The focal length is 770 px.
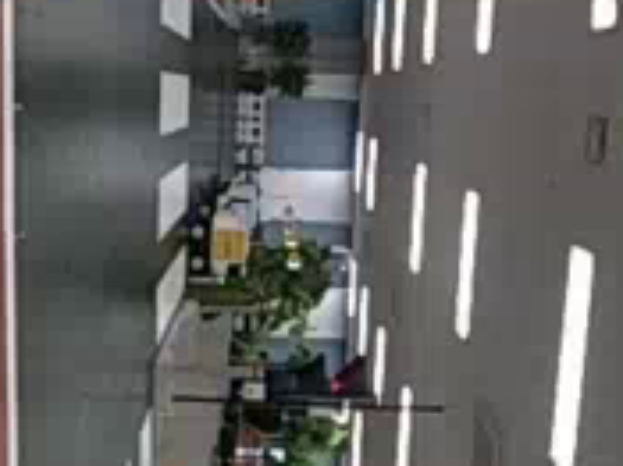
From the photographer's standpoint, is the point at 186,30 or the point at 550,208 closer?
the point at 550,208

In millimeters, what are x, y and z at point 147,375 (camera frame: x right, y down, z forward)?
(-1381, 1193, 6501)

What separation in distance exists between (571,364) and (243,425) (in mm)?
10530

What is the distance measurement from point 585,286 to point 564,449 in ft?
3.164

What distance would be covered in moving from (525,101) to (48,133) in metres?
3.241

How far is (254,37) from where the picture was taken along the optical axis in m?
12.008

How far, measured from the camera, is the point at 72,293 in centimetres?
405.4

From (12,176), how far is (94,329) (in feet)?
5.662

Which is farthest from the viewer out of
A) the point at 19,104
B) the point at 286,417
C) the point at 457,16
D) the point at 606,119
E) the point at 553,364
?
the point at 286,417

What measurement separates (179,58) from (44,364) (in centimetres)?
454.5

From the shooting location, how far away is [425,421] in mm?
8330

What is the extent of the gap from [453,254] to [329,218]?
562.5 cm

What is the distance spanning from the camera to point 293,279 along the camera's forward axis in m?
9.524

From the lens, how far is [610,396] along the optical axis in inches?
151.57

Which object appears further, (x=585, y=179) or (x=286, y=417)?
(x=286, y=417)

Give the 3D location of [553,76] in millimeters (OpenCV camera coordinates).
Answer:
(1489, -970, 4759)

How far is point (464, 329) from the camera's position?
6.741 metres

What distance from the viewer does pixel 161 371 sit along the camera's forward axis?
22.599 feet

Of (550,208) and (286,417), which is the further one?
(286,417)

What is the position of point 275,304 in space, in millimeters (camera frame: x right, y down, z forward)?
(-437, 849, 9342)

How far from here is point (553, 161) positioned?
473.0 cm

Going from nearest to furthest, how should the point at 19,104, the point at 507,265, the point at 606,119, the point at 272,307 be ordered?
the point at 19,104 → the point at 606,119 → the point at 507,265 → the point at 272,307

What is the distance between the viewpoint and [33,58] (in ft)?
10.662
